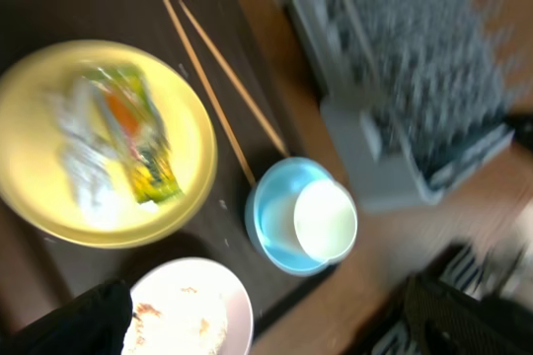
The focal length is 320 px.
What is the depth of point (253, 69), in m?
0.39
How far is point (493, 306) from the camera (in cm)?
35.9
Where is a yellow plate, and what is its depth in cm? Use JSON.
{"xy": [22, 142], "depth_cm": 26.2}
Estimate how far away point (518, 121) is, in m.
0.26
